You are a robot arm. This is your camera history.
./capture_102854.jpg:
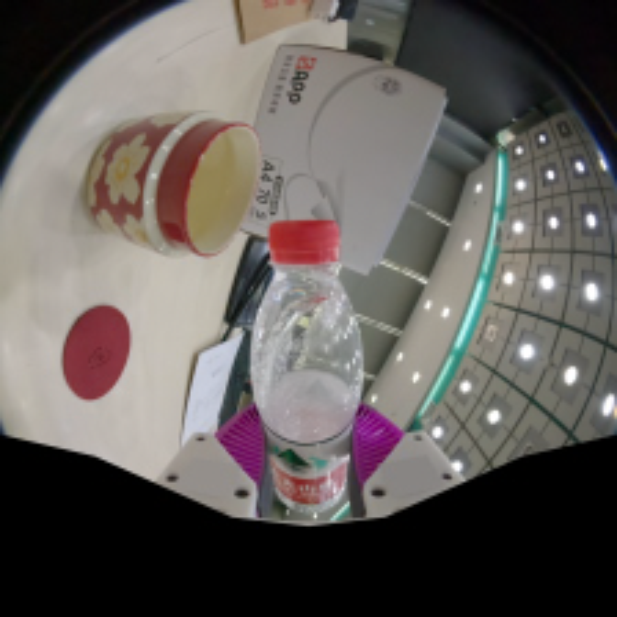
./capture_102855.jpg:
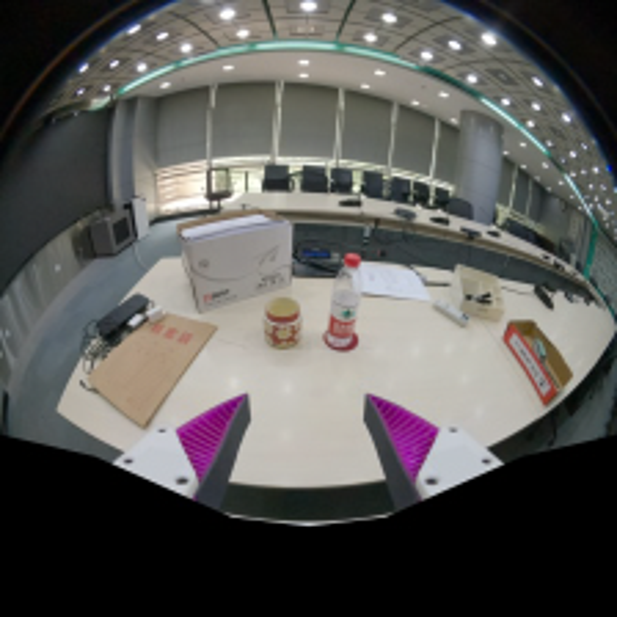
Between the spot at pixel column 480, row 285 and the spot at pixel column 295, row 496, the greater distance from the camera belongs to the spot at pixel column 295, row 496.
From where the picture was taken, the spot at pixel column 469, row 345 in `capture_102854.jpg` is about 2.70 meters away.
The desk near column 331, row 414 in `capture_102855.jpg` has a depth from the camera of 0.43 meters.
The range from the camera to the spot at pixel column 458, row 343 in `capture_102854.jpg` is 3.03 meters.
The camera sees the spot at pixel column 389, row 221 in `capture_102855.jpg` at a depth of 1.90 meters.
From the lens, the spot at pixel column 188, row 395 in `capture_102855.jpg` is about 0.43 meters away.
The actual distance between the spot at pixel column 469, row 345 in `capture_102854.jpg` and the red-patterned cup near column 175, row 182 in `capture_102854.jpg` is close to 3.47 meters.
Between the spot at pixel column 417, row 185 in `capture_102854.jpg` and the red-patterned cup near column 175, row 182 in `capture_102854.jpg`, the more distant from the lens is the spot at pixel column 417, row 185 in `capture_102854.jpg`.
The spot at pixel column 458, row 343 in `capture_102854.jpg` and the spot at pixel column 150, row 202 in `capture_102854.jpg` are 3.76 meters apart.
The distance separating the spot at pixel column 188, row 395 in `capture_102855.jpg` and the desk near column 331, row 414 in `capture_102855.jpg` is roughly 0.29 meters.
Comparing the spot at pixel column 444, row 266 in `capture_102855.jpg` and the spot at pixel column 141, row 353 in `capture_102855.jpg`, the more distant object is the spot at pixel column 444, row 266 in `capture_102855.jpg`.
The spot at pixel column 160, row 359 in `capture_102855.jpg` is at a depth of 0.49 meters.
